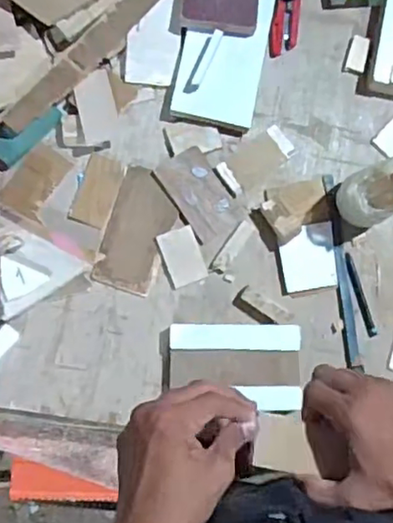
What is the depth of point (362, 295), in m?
0.703
